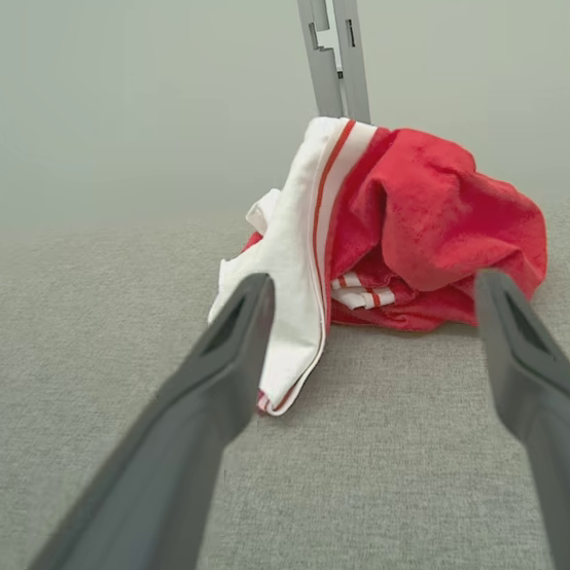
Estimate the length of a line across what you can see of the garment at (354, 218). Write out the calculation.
Actual size: about 12.4 cm
Endpoints: (310, 124), (406, 330)
Size in the image = sqrt((406 - 310)^2 + (330 - 124)^2) = 227 px
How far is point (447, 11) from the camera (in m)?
0.658
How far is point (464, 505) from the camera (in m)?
0.206
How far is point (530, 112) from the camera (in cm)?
70.6
